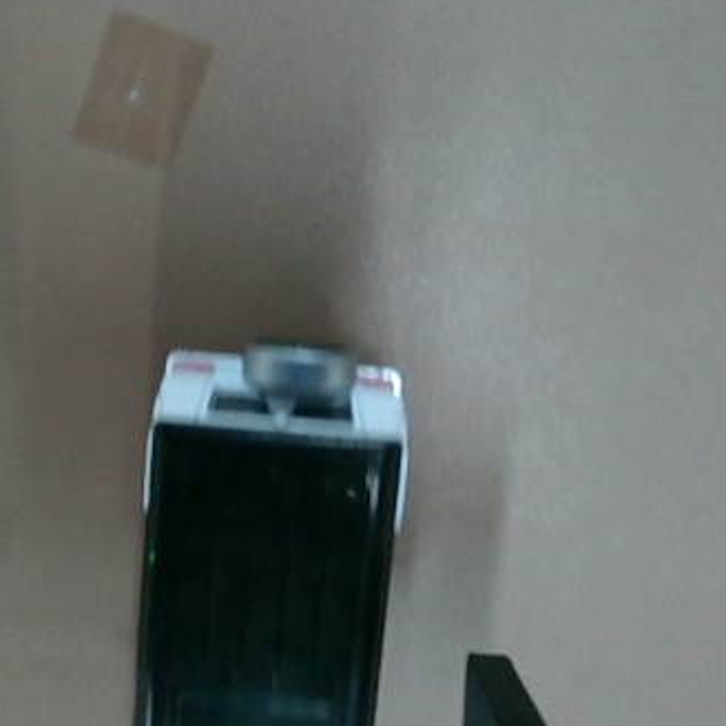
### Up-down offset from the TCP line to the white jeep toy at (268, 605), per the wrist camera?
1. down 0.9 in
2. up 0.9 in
2.

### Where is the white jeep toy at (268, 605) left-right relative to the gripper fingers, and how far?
right 0.4 in

